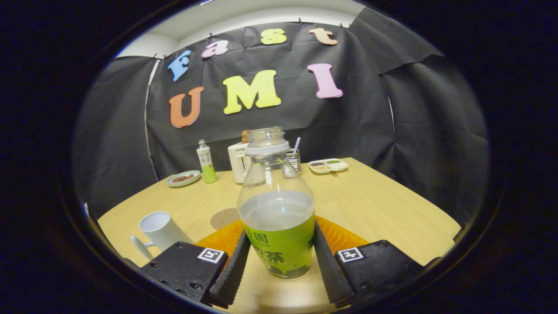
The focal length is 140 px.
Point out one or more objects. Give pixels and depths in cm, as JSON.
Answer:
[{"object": "table", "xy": [383, 205], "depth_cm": 25.1}]

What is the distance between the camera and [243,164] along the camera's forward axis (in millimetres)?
481

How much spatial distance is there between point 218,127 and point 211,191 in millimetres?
464

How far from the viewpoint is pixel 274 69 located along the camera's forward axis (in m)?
0.703

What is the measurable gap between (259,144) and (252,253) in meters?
0.203

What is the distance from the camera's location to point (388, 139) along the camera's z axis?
708 mm

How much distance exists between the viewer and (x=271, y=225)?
9.0cm

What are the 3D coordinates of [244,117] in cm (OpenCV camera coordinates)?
(-21.7, -27.6, 74.7)

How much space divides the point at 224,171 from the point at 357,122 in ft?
2.754

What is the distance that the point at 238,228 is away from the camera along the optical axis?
11.4 cm

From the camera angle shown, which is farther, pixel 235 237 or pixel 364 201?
pixel 364 201

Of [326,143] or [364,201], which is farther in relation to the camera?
[326,143]

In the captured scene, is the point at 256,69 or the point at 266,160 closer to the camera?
the point at 266,160

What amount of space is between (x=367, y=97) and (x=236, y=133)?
854 mm

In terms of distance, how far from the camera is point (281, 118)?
0.746m

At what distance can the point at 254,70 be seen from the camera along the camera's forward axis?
0.705m

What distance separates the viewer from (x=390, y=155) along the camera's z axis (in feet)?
2.388

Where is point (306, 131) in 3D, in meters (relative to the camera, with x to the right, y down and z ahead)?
(0.131, -0.180, 0.756)
